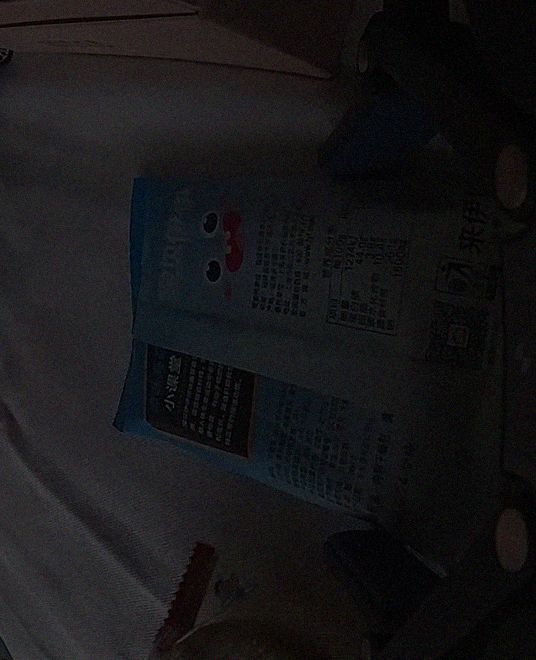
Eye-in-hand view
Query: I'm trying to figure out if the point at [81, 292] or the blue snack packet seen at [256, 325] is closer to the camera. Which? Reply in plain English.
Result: The blue snack packet seen at [256, 325] is closer to the camera.
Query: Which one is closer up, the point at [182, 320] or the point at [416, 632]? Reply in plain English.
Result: The nearer one is the point at [416, 632].
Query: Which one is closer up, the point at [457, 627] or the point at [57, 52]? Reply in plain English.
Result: Looks like the point at [457, 627].
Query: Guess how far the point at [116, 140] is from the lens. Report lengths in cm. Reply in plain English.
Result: 22.7 cm.
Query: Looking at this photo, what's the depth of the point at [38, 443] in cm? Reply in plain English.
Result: 27.0 cm from the camera.
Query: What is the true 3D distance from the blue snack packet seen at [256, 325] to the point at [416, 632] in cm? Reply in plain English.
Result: They're about 10.5 cm apart.
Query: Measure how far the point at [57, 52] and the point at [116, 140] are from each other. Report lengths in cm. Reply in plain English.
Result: 7.1 cm or so.
